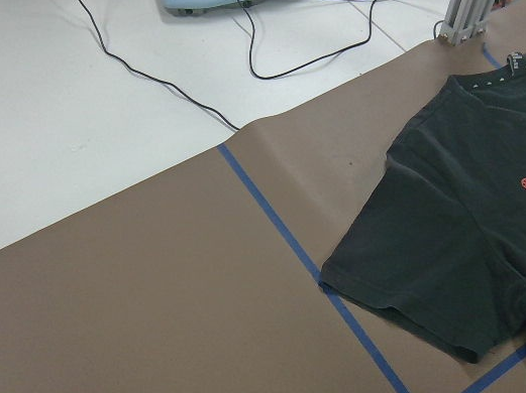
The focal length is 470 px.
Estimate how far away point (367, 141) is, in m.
0.598
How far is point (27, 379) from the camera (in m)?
0.452
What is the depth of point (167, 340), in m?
0.472
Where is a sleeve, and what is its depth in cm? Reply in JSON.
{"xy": [414, 260], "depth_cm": 51.0}
